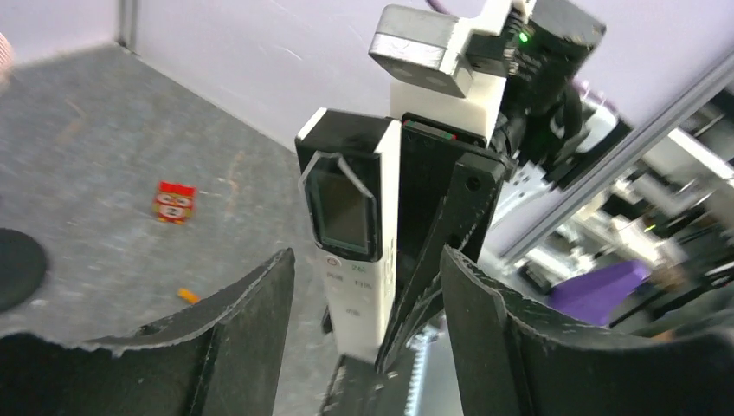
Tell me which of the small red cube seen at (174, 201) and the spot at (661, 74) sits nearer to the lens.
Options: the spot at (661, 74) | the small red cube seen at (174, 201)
the small red cube seen at (174, 201)
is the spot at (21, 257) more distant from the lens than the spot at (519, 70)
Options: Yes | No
Yes
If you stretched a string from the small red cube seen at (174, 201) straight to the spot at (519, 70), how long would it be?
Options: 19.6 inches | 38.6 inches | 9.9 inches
19.6 inches
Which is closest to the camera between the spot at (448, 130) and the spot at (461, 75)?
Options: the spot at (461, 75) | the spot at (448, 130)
the spot at (461, 75)
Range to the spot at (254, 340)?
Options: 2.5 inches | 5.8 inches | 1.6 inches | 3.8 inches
3.8 inches
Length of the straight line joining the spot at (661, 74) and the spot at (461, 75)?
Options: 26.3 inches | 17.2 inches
26.3 inches
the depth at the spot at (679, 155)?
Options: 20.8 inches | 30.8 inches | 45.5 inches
30.8 inches
